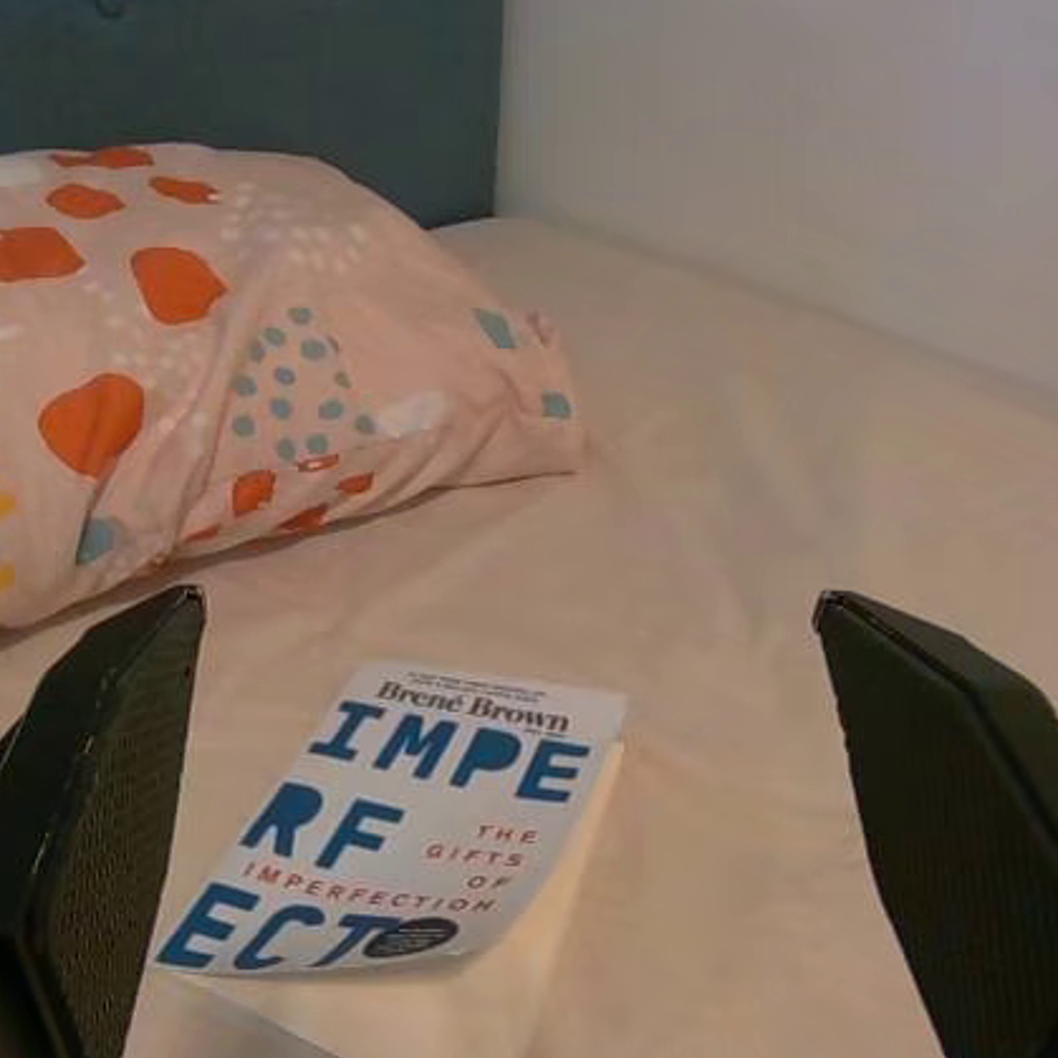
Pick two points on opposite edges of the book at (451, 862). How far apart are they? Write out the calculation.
True size ≈ 13.6 cm
Edge pixels: (282, 778), (567, 921)
Size in the image = √((567 − 282)² + (921 − 778)²) = 319 px
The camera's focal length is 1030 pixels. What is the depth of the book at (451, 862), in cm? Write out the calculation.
Distance from the camera = focal length × true size ÷ size in the image = 1030 × 13.6 ÷ 319 = 43.9 cm
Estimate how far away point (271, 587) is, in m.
0.589
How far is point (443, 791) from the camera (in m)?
0.442
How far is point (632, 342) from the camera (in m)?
0.850
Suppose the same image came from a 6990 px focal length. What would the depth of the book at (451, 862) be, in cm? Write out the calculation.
Distance from the camera = focal length × true size ÷ size in the image = 6990 × 13.6 ÷ 319 = 298.0 cm
